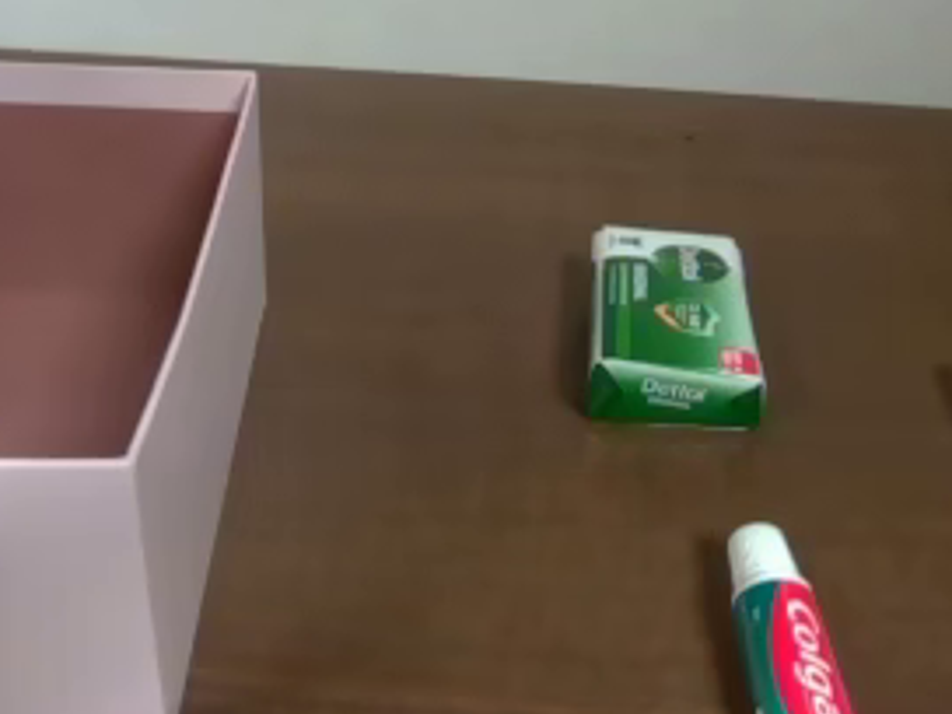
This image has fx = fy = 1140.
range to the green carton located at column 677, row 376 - 36.5 cm
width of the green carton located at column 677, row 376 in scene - 5.3 cm
